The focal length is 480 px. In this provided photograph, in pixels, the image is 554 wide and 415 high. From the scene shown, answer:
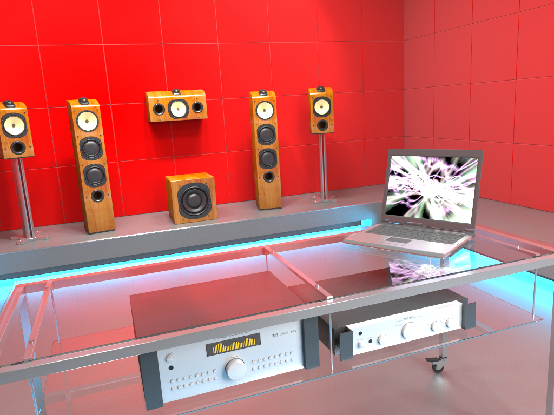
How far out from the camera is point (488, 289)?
2885 mm

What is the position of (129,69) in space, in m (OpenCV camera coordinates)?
(-1.28, -1.20, 4.18)

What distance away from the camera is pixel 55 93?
401 cm

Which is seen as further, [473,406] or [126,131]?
[126,131]

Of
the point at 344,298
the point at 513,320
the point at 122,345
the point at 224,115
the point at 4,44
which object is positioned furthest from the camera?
the point at 224,115

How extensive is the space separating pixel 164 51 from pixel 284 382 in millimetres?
3698

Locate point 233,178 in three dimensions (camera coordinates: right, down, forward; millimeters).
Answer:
(-424, -287, 4671)

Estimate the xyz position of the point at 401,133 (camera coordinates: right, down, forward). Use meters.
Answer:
(1.35, -0.81, 5.23)

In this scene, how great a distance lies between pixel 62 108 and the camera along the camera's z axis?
4.05m

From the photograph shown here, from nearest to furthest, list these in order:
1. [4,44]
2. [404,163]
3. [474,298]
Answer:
[474,298], [404,163], [4,44]

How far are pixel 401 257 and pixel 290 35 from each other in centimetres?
367

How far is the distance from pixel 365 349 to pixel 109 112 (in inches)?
141

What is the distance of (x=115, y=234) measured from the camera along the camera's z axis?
146 inches

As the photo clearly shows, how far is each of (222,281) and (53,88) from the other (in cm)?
340

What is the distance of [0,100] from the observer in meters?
3.88

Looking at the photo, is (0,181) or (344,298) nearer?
(344,298)

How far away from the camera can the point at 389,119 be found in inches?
203

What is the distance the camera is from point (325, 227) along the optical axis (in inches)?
175

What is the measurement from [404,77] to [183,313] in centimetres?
459

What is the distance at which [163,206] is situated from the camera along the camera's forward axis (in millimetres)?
4486

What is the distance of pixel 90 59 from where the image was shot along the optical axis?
13.3ft

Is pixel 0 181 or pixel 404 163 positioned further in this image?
pixel 0 181

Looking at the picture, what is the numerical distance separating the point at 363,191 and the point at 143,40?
252cm
